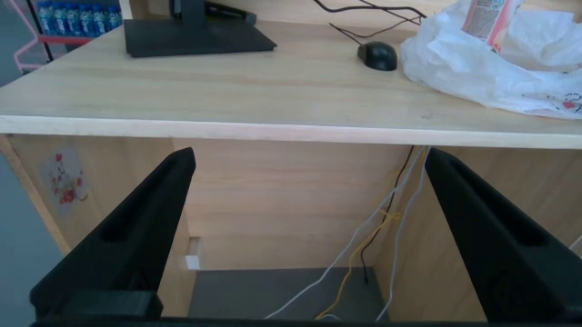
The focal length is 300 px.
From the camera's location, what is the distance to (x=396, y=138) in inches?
12.61

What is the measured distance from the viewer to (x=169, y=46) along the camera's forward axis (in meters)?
0.423

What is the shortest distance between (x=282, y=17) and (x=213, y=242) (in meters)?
0.803

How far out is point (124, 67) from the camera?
37.6 cm

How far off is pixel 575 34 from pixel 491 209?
528 millimetres

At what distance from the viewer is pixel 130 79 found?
1.146 feet

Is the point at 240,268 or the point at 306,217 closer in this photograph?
the point at 306,217

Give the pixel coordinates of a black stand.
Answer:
[195,36]

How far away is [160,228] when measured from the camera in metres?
0.094

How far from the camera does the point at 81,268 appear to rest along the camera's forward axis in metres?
0.070

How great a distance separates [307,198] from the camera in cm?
99.5

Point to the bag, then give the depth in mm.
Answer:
(491,63), 316 mm

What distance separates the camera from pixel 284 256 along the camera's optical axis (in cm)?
117.8

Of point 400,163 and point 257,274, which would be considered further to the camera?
point 257,274

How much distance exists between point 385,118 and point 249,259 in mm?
984

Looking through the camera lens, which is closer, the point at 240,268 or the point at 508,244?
the point at 508,244

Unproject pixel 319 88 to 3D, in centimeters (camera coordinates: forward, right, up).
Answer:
(37.8, 3.9, 10.1)

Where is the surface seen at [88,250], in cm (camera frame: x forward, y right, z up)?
(7.5, -5.1, -2.1)

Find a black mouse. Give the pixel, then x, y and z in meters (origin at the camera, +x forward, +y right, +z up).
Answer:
[376, 55], at (0.462, 0.137, 0.176)

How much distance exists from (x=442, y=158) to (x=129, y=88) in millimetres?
334
